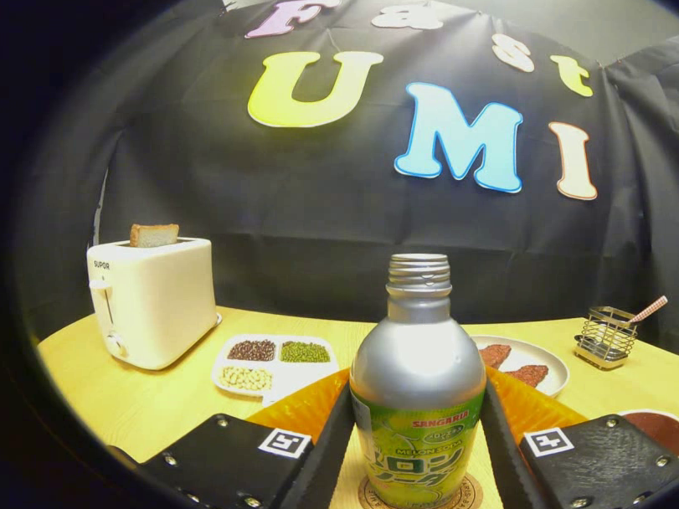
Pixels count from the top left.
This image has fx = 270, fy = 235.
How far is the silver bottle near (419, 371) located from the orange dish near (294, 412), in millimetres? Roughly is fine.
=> 59
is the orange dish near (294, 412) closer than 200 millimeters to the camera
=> yes
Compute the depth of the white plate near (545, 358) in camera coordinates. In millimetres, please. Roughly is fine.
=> 292
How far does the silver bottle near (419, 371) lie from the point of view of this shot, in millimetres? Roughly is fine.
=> 92
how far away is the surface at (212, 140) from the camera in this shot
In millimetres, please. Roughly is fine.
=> 556
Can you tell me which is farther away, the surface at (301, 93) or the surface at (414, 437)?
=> surface at (301, 93)
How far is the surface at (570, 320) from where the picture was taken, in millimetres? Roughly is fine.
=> 468
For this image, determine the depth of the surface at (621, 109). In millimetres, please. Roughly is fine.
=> 496
